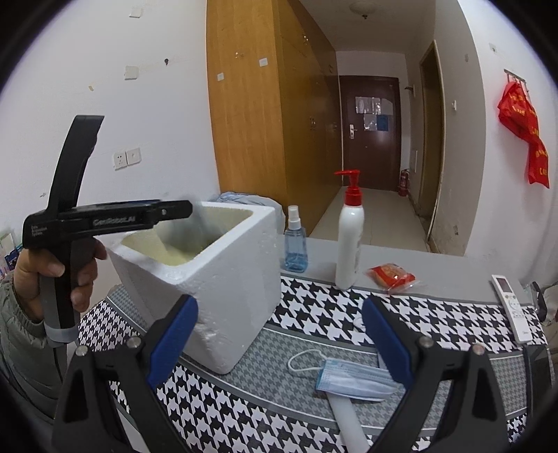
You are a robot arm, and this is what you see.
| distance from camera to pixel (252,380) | 22 cm |
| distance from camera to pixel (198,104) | 125 cm |
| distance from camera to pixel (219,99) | 131 cm |
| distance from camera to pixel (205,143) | 143 cm |
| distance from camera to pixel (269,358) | 25 cm |
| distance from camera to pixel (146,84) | 84 cm |
